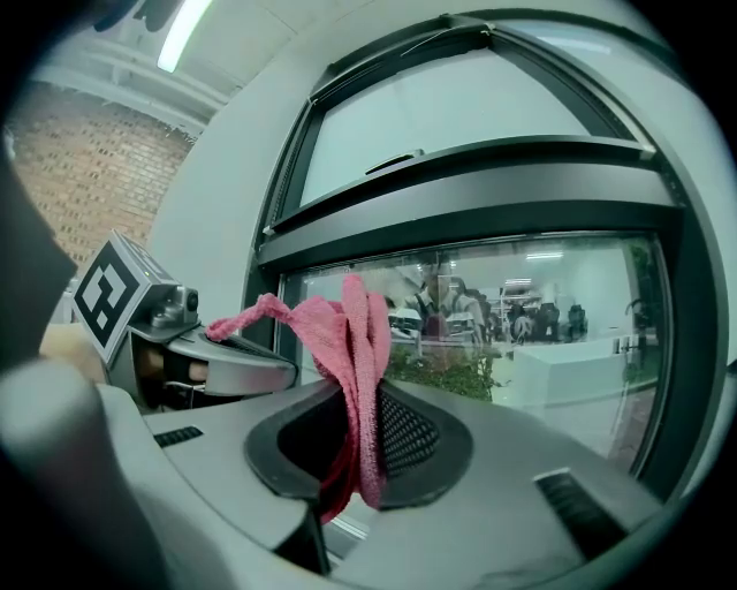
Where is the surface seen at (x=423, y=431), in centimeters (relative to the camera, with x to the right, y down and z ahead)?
(2.3, 5.7, 6.0)

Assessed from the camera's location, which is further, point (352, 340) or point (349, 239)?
point (349, 239)

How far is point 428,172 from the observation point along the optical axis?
24.8 centimetres

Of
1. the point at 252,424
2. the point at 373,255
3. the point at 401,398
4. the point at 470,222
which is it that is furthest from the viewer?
the point at 373,255

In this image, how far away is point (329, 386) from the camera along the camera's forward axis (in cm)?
8.9

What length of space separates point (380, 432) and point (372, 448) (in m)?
0.012

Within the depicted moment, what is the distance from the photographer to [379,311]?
11.3 centimetres

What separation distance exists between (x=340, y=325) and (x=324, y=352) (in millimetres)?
19

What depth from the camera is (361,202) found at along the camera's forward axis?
1.010 feet

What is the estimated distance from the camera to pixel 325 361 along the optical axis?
0.325 ft

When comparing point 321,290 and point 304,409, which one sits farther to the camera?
point 321,290

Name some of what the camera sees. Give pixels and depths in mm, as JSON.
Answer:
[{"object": "pink cloth", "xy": [355, 373], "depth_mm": 96}]

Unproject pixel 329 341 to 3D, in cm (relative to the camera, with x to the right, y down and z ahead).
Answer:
(-2.4, 2.9, 10.3)

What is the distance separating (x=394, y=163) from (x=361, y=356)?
0.367 meters

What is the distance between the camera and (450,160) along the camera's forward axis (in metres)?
0.225

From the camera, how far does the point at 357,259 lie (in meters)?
0.381

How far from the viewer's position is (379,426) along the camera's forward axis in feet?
0.300

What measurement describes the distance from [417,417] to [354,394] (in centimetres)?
4.1
